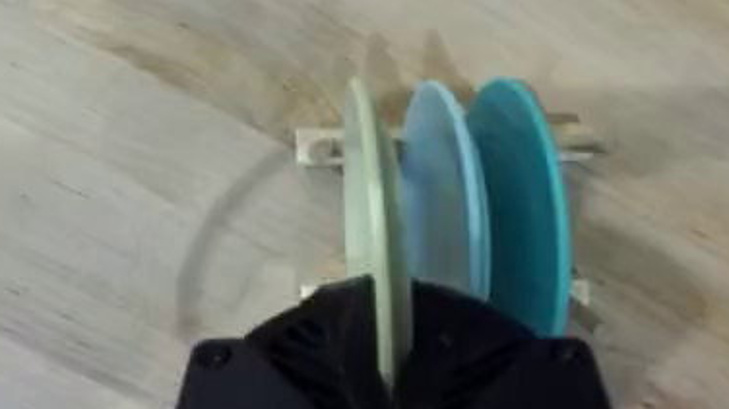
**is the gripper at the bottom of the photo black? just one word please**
yes

**Range to the spot at pixel 221,208?**
12 inches

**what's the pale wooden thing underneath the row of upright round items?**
a wooden dish rack

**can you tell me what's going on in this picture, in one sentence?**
a black gripper is at the edge of a pale green plate that stands beside a light blue one and a teal one in a small wooden rack on a wood-look surface.

**Guess how far the deeper teal plate at 526,196 is from the lens.**
9 inches

**Looking at this photo, what's the depth of the dish rack at 320,146?**
12 inches

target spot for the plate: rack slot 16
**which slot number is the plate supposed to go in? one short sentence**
the plate should go in slot 16.

